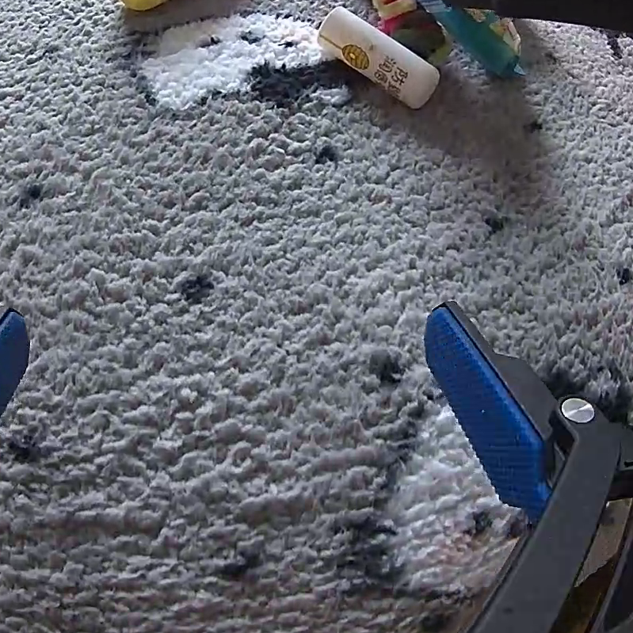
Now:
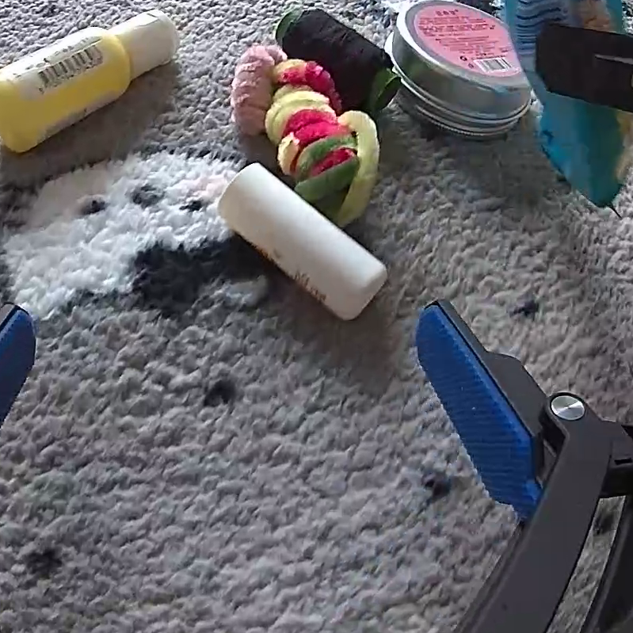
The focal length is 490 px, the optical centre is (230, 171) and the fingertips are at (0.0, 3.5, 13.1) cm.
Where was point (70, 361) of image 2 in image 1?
[208, 134]
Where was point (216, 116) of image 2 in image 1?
out of view
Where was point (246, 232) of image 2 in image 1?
[340, 46]
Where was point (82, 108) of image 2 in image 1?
out of view
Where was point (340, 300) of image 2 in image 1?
[410, 93]
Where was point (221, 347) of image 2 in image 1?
[322, 127]
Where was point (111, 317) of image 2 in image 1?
[238, 106]
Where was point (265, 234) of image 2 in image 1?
[354, 46]
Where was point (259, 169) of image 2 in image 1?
[345, 10]
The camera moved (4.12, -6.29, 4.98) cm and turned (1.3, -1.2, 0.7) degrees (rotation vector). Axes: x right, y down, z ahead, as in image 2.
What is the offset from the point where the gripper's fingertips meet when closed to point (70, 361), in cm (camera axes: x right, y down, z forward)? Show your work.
Same point in image 1: (208, 134)
Lens distortion: too large to triangulate
Depth ≈ 12.6 cm
Right of the camera ≈ -4.5 cm
Down from the camera ≈ 5.4 cm
From the fingertips = (right, down, depth) - fingertips = (-4.5, 5.4, 12.6) - (0.0, 3.5, 13.1) = (-4.5, 1.9, -0.5) cm
Between the fingers? maybe
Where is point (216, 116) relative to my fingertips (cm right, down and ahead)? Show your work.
Same point in image 1: out of view, so can't triangulate
Depth ≈ 18.8 cm
Right of the camera = (x - centre x) · depth / focal length = (216 - 230) · 18.8 / 490 = -0.5 cm
Down from the camera = (y - centre y) · depth / focal length = (116 - 171) · 18.8 / 490 = -2.1 cm
From the fingertips = (right, down, depth) - fingertips = (-0.5, -2.1, 18.8) - (0.0, 3.5, 13.1) = (-0.5, -5.6, 5.7) cm
Between the fingers? no
